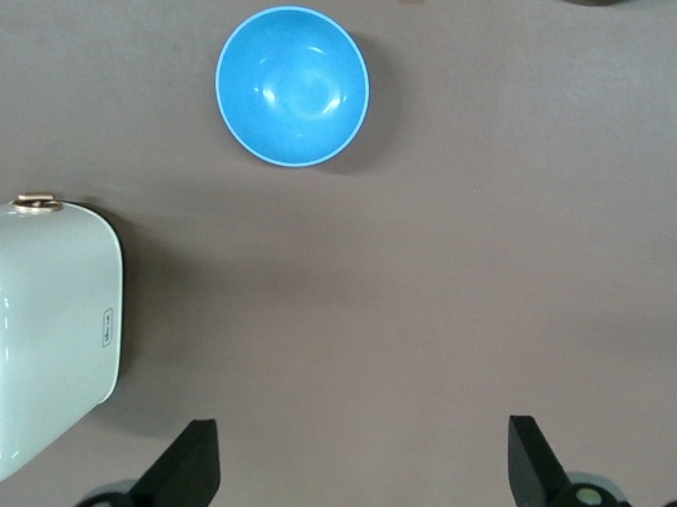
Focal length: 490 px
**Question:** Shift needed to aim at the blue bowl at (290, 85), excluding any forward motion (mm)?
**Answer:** 92mm left and 184mm up, then it's aligned.

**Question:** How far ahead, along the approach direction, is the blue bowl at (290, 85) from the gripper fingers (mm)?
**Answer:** Something like 324mm.

